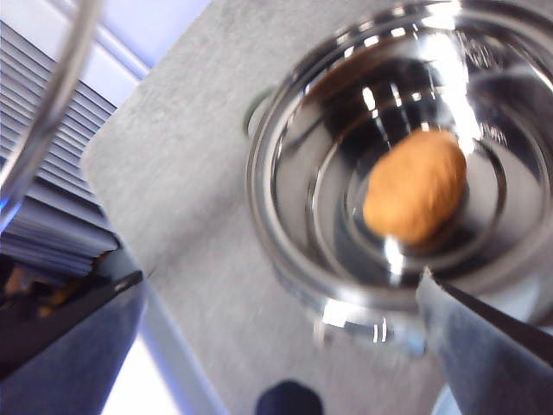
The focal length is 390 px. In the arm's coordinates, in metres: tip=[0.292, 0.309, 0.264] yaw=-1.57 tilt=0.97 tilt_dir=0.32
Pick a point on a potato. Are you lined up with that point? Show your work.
Potato: pixel (416, 186)
Where the gripper would land if lowered straight down: (403, 372)
Error right in the image ≈ 0.043 m
Error up in the image ≈ 0.107 m
Image right, in the arm's axes = (cos(yaw), sin(yaw)) = (cos(-1.57), sin(-1.57)) = (0.001, -1.000)
Image up, in the arm's axes = (-sin(yaw), cos(yaw)) = (1.000, 0.001)
Move = error right × image right + error up × image up = 0.043 × (0.001, -1.000) + 0.107 × (1.000, 0.001) = (0.107, -0.043) m
Goal = tip + move = (0.292, 0.309) + (0.107, -0.043) = (0.399, 0.266) m
Length of the move = √(0.107² + (-0.043)²) = 0.115 m
Lined up (within 0.02 m)? 0.115 ≥ 0.02, so no
